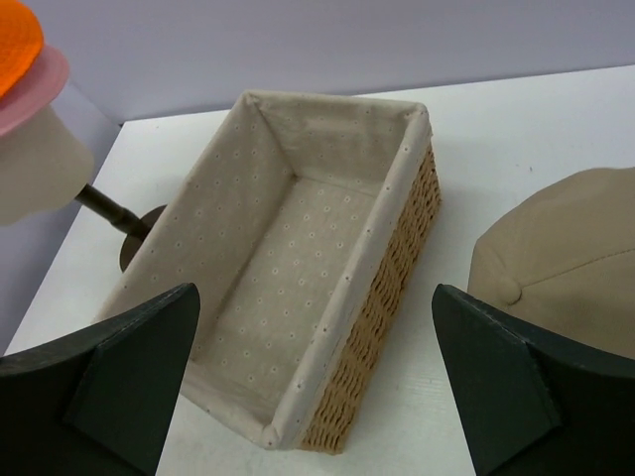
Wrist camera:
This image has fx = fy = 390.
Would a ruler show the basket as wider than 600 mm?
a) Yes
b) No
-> b
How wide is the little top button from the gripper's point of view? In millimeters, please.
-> 16 mm.
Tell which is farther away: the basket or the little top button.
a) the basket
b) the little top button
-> a
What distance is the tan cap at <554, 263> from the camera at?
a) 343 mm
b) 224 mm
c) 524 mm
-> b
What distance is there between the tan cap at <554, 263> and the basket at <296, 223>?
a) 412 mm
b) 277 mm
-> a
